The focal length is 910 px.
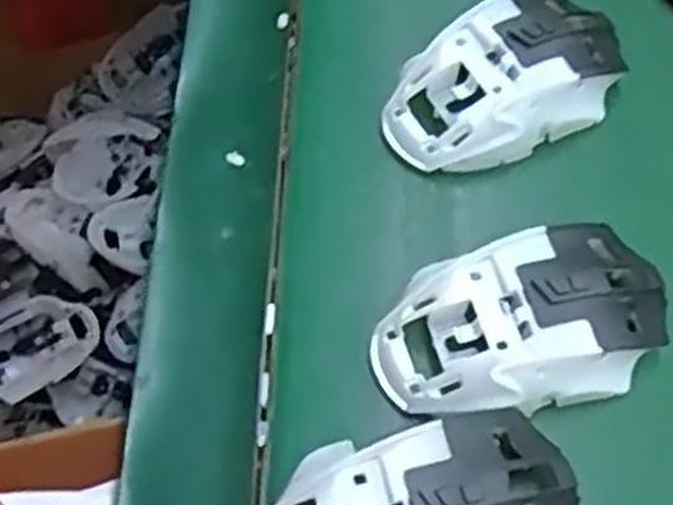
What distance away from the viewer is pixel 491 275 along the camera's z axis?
0.347 metres

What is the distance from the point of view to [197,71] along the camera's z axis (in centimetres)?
40.8

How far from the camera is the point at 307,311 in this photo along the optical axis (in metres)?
0.380

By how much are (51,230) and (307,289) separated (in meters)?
0.446

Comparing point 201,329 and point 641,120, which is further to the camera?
point 641,120

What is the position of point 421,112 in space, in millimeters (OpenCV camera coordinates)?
(38, -63, 404)

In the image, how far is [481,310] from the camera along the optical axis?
1.132 ft

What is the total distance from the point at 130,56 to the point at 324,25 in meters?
0.446

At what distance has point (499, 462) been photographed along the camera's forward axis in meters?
0.325

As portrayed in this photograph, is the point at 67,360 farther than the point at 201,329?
Yes

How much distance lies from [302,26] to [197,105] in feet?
0.242

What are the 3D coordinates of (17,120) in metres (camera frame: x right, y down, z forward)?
(-0.321, -0.133, 0.901)

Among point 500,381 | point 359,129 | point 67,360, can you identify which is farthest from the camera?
point 67,360

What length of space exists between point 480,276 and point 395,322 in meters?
0.038

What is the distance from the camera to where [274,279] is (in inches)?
15.12

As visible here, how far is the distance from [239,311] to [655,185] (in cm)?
20.2

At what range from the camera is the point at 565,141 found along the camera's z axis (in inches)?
16.26

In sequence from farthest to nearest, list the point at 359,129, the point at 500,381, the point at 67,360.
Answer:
the point at 67,360, the point at 359,129, the point at 500,381

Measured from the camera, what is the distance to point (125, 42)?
0.834 metres

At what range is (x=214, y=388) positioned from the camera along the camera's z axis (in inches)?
13.99

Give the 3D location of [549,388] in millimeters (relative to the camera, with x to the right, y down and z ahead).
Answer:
(79, 50, 342)

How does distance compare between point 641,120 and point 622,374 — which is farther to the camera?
point 641,120

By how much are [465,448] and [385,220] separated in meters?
0.115
